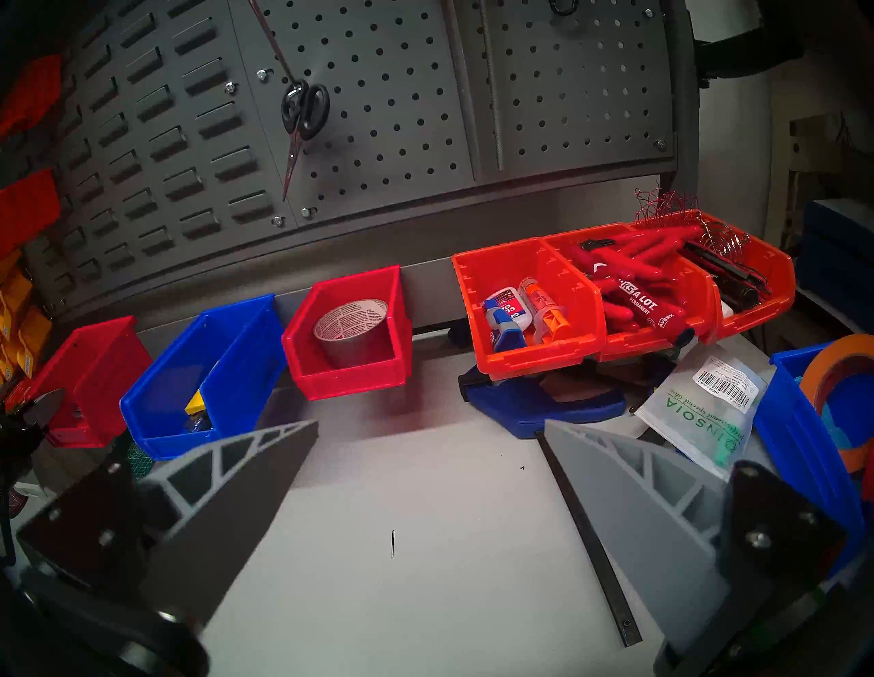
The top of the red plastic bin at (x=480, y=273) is 155 millimeters above the work surface.
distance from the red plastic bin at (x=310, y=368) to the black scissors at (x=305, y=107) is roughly 251 millimeters
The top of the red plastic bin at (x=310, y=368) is 155 millimeters above the work surface.
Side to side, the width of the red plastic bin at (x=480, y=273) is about 103 millimeters.
